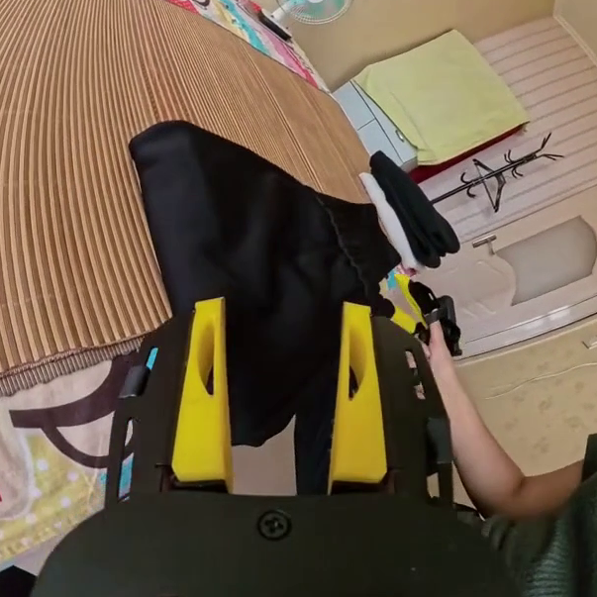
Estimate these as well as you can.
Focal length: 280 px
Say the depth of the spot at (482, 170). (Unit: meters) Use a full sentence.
The spot at (482, 170) lies at roughly 1.89m from the camera.
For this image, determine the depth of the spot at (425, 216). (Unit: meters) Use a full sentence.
The camera is separated from the spot at (425, 216) by 0.87m.
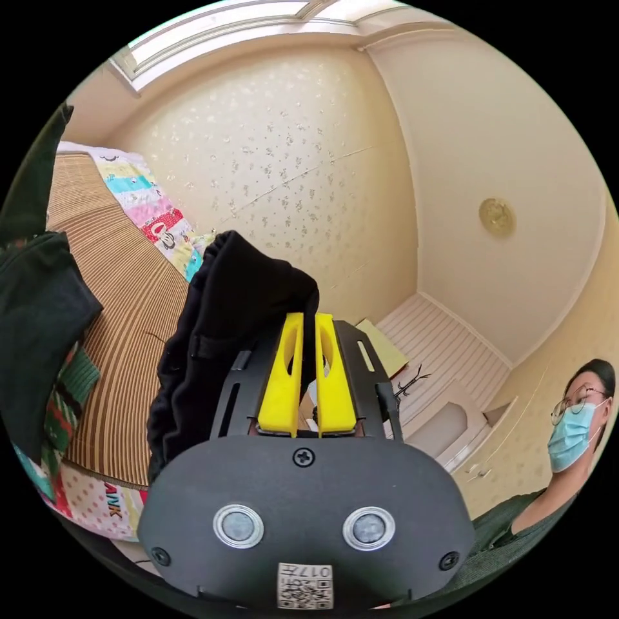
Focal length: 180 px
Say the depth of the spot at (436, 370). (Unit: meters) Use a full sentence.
The spot at (436, 370) lies at roughly 2.33m from the camera.
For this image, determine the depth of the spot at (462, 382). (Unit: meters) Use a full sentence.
The camera is separated from the spot at (462, 382) by 2.06m.
